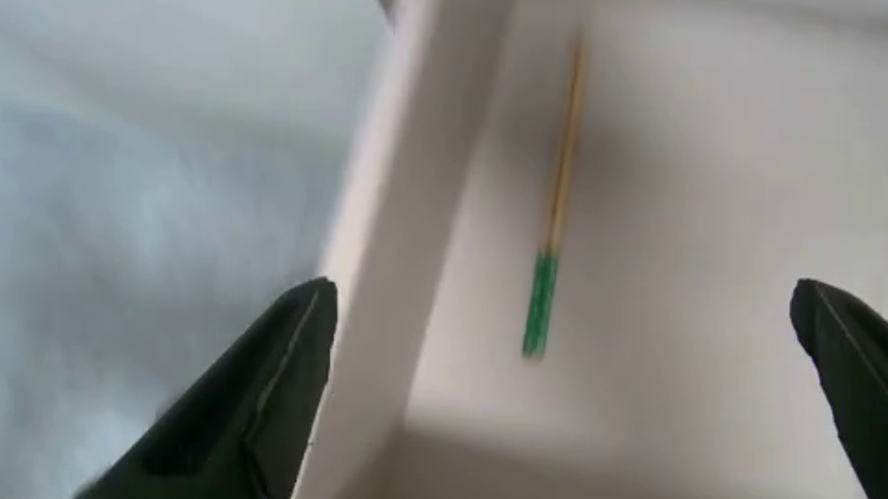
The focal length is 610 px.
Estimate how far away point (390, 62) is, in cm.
29.6
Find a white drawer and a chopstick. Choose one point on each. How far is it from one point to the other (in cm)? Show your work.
White drawer: pixel (421, 294), depth ~ 39.8 cm
Chopstick: pixel (560, 180), depth ~ 42.8 cm
Difference across the image ~ 12.3 cm
Depth difference = 42.8 - 39.8 = 3.0 cm
Total distance = sqrt(difference across the image**2 + depth difference**2) = sqrt(12.3**2 + 3.0**2) = 12.7 cm
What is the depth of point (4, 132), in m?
0.892
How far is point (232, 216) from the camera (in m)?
0.835
